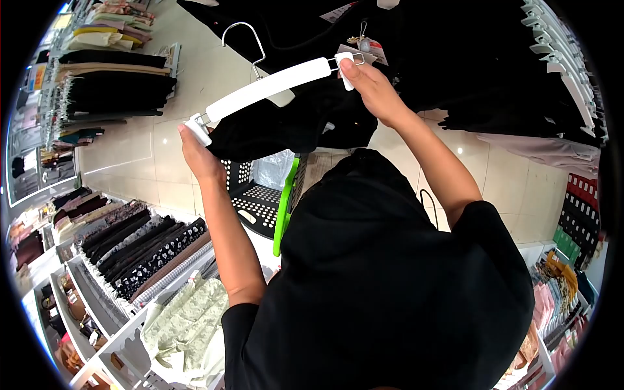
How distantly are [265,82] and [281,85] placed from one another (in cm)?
2.5

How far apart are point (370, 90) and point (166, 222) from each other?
5.921ft

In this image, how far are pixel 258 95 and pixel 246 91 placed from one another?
2.0cm

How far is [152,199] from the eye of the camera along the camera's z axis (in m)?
1.801

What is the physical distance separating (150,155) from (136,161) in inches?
15.66

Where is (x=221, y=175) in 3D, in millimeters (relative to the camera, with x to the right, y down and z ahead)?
(-149, -27, 317)

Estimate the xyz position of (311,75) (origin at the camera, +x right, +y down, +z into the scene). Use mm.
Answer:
(4, -165, 252)

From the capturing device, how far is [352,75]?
23.5 centimetres

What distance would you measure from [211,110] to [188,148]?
70 millimetres

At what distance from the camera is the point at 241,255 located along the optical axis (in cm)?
33.2

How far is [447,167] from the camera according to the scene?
0.259m

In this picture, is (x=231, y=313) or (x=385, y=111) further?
(x=231, y=313)

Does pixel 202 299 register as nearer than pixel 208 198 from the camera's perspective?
No

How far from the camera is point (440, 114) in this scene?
95.4 centimetres

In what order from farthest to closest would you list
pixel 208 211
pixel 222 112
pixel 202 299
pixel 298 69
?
pixel 202 299, pixel 208 211, pixel 222 112, pixel 298 69

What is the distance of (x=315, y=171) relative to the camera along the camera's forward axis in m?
1.312

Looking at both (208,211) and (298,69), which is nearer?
(298,69)

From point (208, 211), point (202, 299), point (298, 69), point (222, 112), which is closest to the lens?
point (298, 69)

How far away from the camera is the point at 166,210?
1.683 m

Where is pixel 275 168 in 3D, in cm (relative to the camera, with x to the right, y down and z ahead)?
(-21.5, -14.4, 126.9)

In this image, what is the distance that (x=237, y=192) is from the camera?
112.8 centimetres

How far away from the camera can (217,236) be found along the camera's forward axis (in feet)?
1.034

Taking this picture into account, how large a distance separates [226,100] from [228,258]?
262mm
